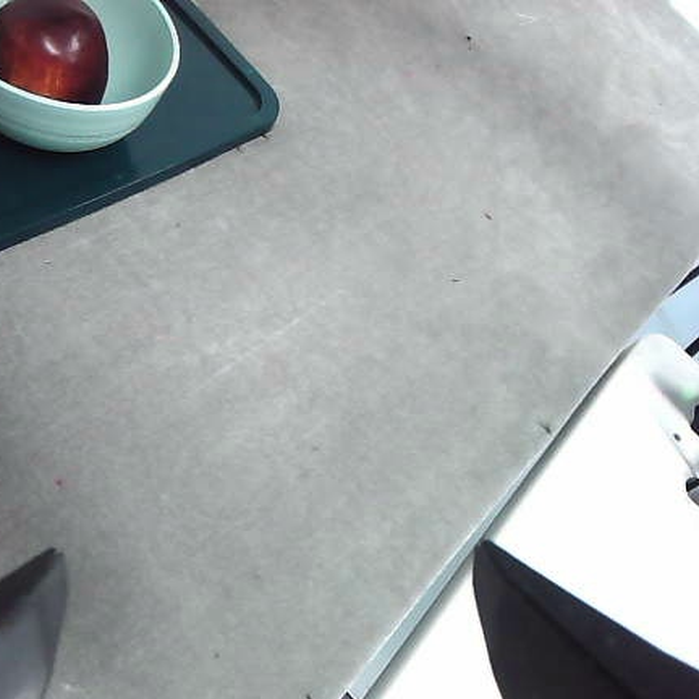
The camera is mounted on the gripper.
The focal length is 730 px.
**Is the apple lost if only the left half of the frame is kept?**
no

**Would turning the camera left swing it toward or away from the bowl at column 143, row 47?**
toward

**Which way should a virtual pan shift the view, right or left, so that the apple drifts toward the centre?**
left

